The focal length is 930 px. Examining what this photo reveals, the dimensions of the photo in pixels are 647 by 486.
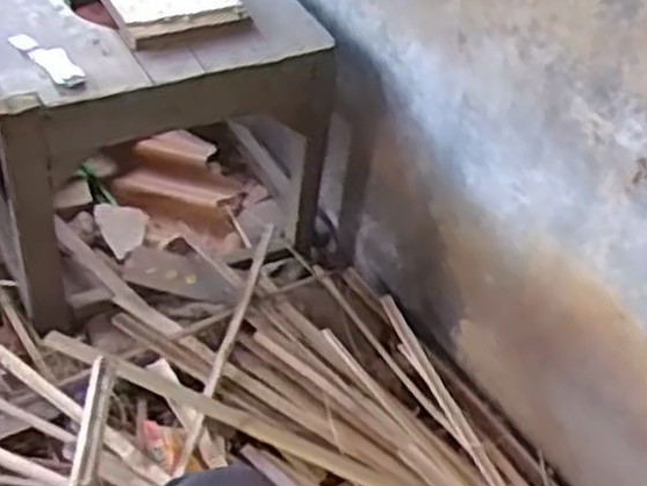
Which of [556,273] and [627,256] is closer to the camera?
[627,256]

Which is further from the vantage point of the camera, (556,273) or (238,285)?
(238,285)

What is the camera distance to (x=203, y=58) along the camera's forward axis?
1.10m

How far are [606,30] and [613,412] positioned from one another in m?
0.43

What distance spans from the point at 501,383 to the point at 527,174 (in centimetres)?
31.6

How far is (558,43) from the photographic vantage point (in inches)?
35.32

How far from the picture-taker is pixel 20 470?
1.11 metres

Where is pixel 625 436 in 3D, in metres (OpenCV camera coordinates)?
(0.336, 0.215, 1.026)

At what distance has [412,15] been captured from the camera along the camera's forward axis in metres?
1.08

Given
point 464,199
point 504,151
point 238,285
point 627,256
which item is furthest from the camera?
point 238,285

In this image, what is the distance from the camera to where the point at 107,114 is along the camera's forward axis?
104.7cm

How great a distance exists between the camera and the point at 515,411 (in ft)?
3.89

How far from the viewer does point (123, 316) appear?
124.2 centimetres

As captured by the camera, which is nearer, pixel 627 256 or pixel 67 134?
pixel 627 256

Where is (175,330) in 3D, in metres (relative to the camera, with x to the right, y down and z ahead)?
(-0.192, 0.114, 1.236)

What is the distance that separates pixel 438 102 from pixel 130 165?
656mm

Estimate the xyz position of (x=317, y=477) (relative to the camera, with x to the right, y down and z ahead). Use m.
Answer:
(-0.006, 0.279, 1.127)

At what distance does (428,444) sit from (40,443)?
46.1 cm

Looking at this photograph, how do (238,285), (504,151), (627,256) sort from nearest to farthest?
(627,256)
(504,151)
(238,285)

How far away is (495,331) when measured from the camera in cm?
117.4

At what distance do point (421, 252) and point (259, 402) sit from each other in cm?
29.8

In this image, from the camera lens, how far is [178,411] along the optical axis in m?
1.15

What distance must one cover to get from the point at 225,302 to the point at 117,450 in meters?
0.25
